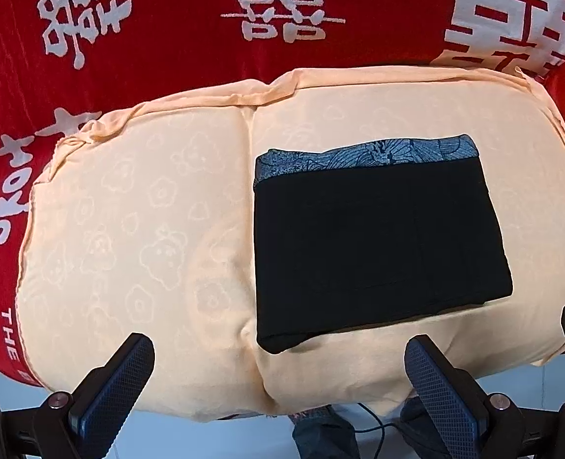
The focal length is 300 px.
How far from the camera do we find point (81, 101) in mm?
451

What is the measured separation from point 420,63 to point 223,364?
584 millimetres

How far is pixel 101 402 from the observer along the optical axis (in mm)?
69

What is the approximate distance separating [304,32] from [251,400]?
54.6cm

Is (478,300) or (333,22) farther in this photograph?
(333,22)

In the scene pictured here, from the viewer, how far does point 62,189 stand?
0.46 metres

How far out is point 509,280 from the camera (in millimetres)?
257

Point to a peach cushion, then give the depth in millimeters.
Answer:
(128, 218), 415 millimeters

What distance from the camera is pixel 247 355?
0.36m

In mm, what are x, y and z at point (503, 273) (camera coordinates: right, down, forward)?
(237, 43, 260)

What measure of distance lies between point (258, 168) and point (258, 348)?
8.63 inches

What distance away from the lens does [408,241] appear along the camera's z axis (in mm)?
288

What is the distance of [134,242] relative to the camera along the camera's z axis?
399 millimetres

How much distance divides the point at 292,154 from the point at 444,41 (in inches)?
14.46

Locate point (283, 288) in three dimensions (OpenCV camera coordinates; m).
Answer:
(0.001, 0.058, 0.296)

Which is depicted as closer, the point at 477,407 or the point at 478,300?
the point at 477,407

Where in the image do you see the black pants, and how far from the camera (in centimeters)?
(374, 247), 29.2 centimeters

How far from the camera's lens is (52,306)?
1.238ft

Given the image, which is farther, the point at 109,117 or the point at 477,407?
the point at 109,117
